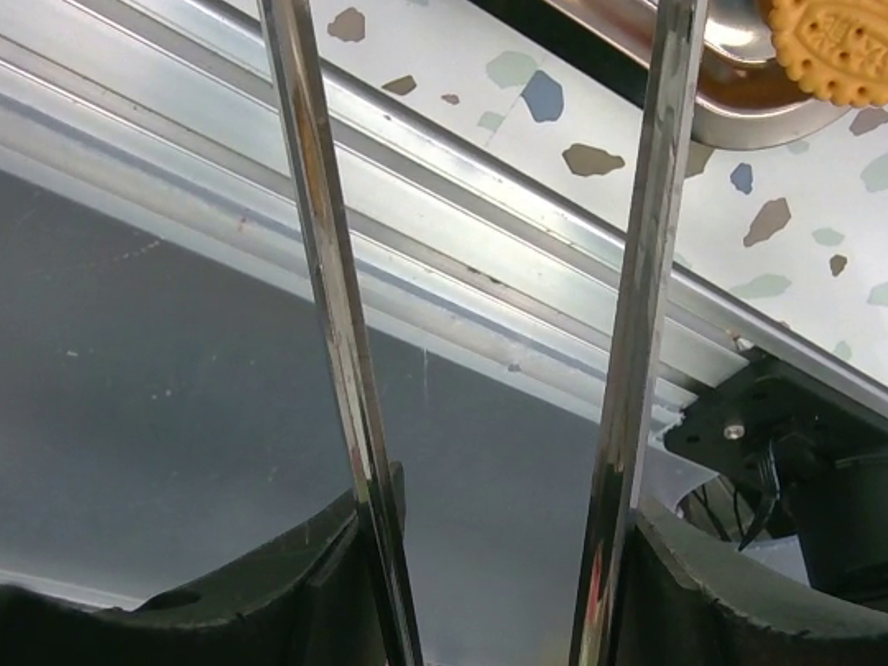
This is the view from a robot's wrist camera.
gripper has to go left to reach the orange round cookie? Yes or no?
No
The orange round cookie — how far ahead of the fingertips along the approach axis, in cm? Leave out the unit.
8.3
